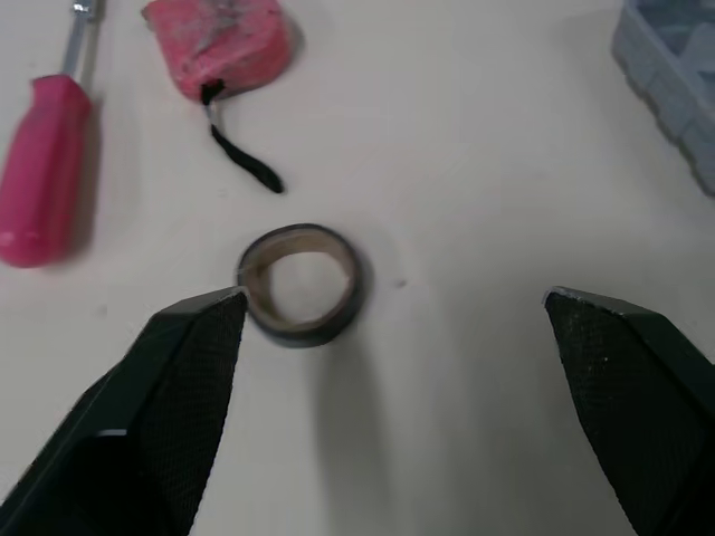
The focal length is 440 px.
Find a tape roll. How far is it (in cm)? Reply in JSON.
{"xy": [299, 286], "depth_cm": 15.3}
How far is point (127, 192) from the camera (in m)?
0.176
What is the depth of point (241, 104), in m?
0.194
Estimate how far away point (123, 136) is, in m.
0.189
